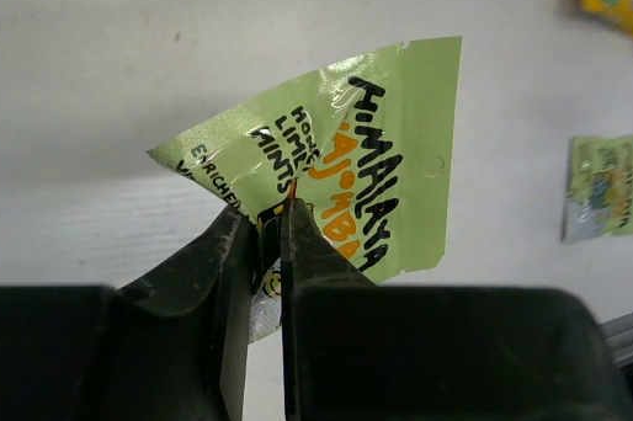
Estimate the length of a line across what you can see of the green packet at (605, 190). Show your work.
Real span ≈ 8.5 cm
Opposite edges: (601, 235), (611, 139)
Apparent span = √((611 - 601)² + (235 - 139)²) = 97 px
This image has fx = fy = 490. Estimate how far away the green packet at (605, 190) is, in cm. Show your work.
Depth = focal length × real span / apparent span = 490 × 8.5 / 97 = 42.9 cm
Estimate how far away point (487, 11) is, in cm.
33.5
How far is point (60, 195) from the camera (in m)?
0.23
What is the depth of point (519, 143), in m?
0.36
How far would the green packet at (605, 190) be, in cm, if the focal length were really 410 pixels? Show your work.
Depth = focal length × real span / apparent span = 410 × 8.5 / 97 = 35.9 cm
